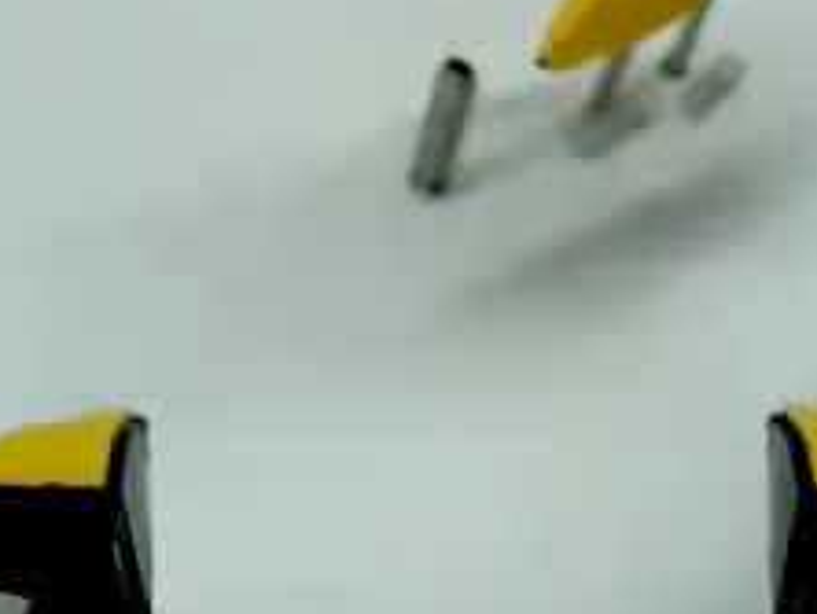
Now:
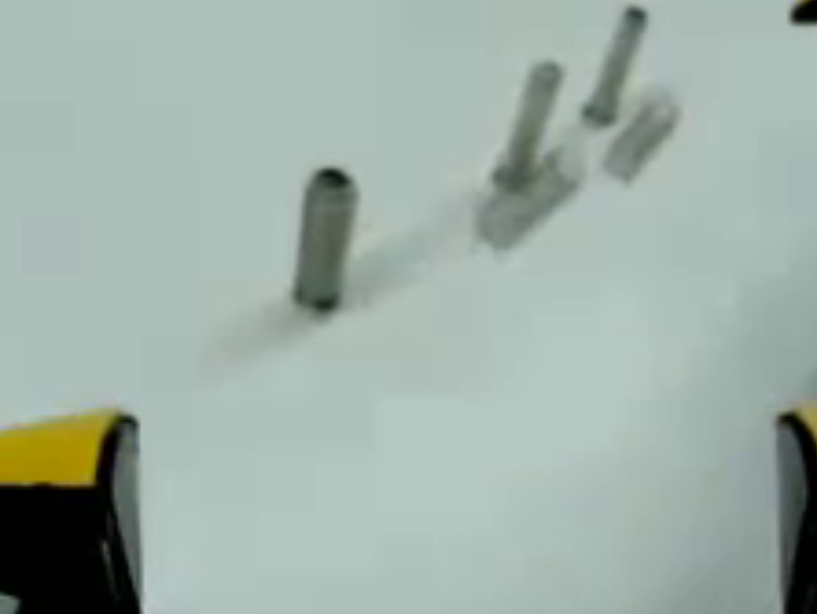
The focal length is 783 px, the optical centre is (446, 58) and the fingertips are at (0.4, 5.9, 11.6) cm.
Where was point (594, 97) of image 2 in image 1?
[669, 52]
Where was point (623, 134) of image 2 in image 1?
[694, 85]
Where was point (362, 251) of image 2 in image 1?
[472, 148]
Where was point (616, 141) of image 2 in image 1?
[687, 90]
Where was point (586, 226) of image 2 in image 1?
[662, 155]
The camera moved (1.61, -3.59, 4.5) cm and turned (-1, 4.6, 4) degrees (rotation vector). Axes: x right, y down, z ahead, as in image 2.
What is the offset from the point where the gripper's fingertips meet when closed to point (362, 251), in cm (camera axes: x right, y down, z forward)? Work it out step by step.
In image 1: (472, 148)
Lens distortion: small
Corrected for the turn = (472, 148) rotated by (1, -4.6, -4) degrees = (415, 134)
Shift in y = 134 − 251 = -117 px
Pixels from centre = 134 − 58 = 76 px
Depth = (focal length × move down − pixels from centre × move ahead) / shift = (783 × (-3.59) − 76 × 4.5) / (-117) = (-2810.97 − 342) / (-117) = -3152.97 / (-117) = 26.9 cm
Right of the camera ≈ -3.0 cm
Down from the camera ≈ 6.8 cm
From the fingertips = (right, down, depth) − fingertips = (-3.0, 6.8, 26.9) − (0.4, 5.9, 11.6) = (-3.4, 0.9, 15.3) cm
Between the fingers? no
